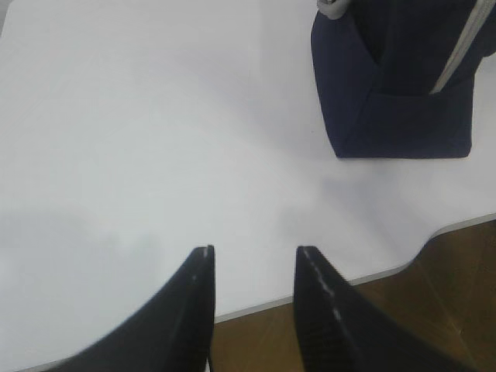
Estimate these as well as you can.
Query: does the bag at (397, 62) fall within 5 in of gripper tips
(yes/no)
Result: no
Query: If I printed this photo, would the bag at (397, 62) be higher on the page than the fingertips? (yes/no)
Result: yes
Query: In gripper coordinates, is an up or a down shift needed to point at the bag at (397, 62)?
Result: up
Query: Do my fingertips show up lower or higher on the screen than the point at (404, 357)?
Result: higher
